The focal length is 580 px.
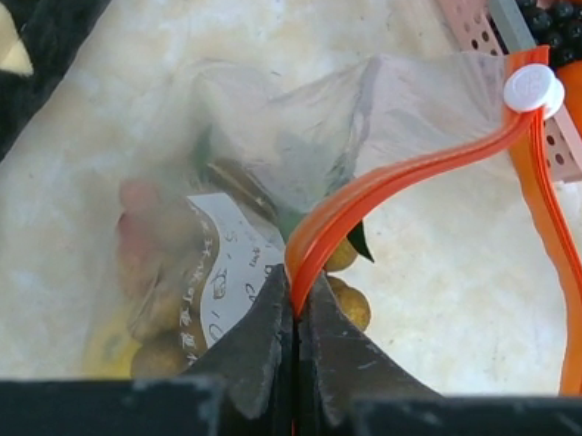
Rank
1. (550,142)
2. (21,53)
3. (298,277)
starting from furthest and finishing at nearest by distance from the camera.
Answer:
(550,142)
(21,53)
(298,277)

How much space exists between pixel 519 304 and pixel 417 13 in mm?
240

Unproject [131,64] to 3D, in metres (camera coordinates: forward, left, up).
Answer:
(0.392, 0.109, 0.105)

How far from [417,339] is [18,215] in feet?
0.936

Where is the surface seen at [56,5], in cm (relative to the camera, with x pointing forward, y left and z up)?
(31.8, 13.0, 11.8)

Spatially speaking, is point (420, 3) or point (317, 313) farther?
point (420, 3)

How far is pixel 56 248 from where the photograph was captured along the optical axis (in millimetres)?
368

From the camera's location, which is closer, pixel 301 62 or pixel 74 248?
pixel 74 248

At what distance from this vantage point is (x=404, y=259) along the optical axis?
42.4 cm

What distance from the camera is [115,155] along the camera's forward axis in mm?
383

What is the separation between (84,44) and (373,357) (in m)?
0.360

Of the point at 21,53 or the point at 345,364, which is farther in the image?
the point at 21,53

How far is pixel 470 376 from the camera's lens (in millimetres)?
426

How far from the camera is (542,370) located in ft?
1.446

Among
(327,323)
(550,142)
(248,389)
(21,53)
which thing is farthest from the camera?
(550,142)

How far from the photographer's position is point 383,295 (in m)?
0.417

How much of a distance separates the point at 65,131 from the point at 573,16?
0.393 meters

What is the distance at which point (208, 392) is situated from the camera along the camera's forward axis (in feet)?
0.116

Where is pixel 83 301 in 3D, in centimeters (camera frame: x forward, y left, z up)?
(36.9, 13.3, -5.3)

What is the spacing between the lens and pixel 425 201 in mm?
433

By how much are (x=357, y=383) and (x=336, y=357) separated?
11 mm

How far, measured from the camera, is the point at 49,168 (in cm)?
37.2
